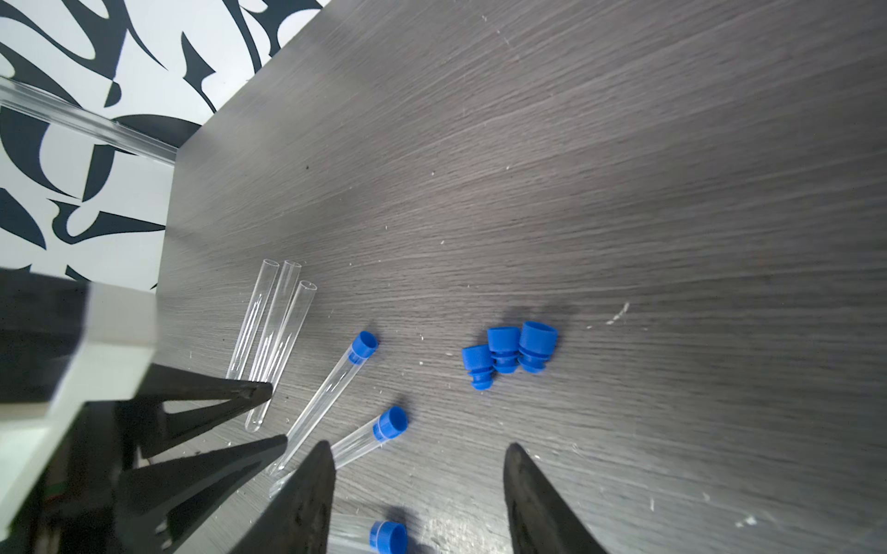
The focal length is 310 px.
> gripper pushed 8.4cm where it points... still short of the blue fitted stopper located at column 365, row 345? Return JSON.
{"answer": true}
> How far ahead, along the approach direction, is the tube located at column 269, row 268 from the gripper fingers in centimeters? Return JSON.
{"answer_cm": 25.5}
> does the gripper need to shift right to line up with the blue fitted stopper located at column 365, row 345
Return JSON.
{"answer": false}
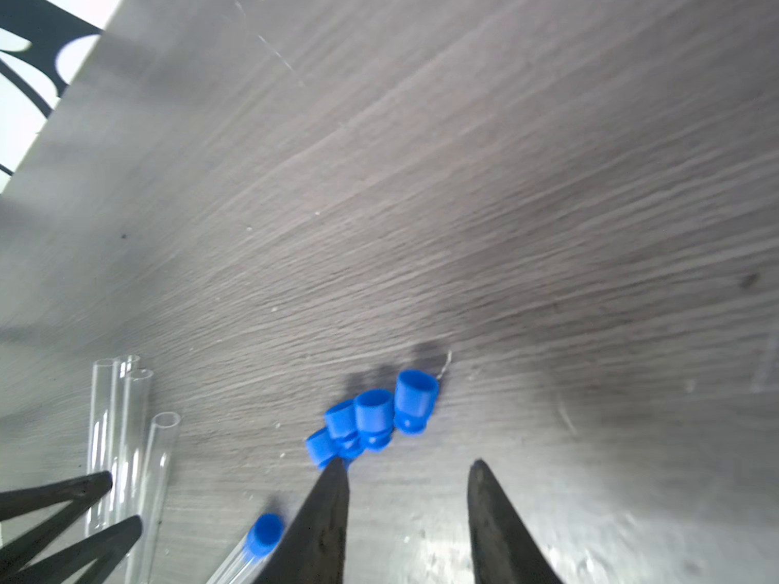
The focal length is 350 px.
> gripper pushed 8cm where it points... still short of the tube located at column 166, row 424? Return JSON.
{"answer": true}
> How far ahead, along the approach direction, is the blue fitted stopper located at column 266, row 531 from the gripper fingers in centimeters? Return JSON.
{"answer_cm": 4.4}
> does the gripper need to shift right to line up with the tube located at column 166, row 424
Return JSON.
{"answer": false}
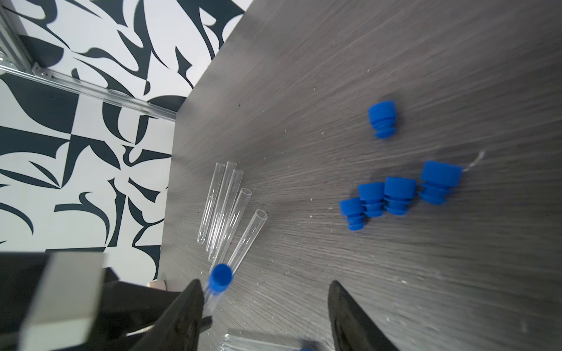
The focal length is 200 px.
> gripper pushed 30cm where it points... still short of the test tube located at column 244, row 194? Return JSON.
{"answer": false}
> How far ahead, along the approach direction, is the blue stopper located at column 442, row 174 from the gripper fingers in centimeters? Return JSON.
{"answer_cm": 3.1}
> does the gripper need to shift right to line up with the blue stopper located at column 442, row 174
Return JSON.
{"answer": true}
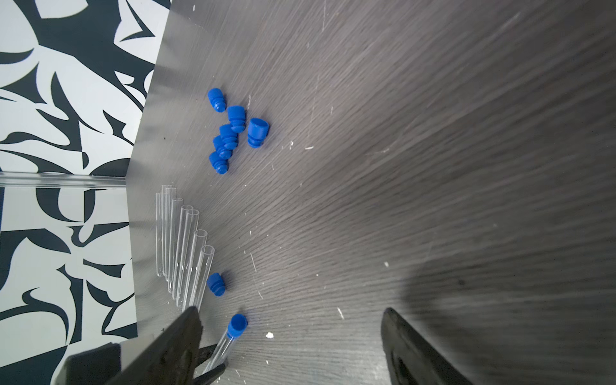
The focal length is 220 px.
> gripper pushed 20cm where it points... still short of the blue stopper located at column 257, row 126? Return JSON.
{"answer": false}
> How far ahead, along the approach direction, is the test tube located at column 238, row 322 from the gripper fingers in centimeters? Return JSON.
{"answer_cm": 6.9}
> does the gripper need to shift right to line up with the blue stopper located at column 257, row 126
Return JSON.
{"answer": false}
